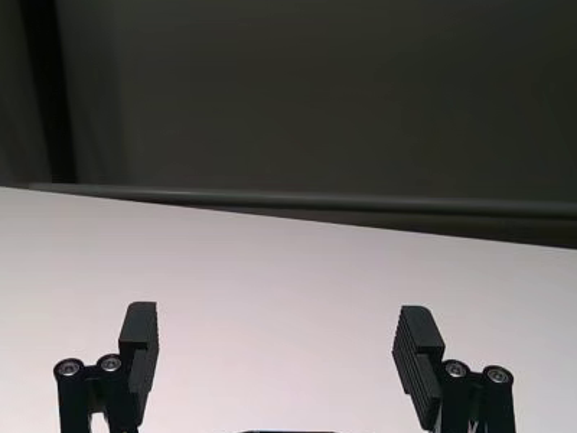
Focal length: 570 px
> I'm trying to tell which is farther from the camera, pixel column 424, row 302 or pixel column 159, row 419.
The farther one is pixel column 424, row 302.
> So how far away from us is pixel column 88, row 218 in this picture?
That's 459 millimeters.
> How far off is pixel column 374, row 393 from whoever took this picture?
Somewhere near 299 millimeters.
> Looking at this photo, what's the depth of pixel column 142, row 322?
Close to 155 millimeters.
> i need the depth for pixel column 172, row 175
974 millimeters from the camera.
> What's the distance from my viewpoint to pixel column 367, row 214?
Maybe 897 millimeters.
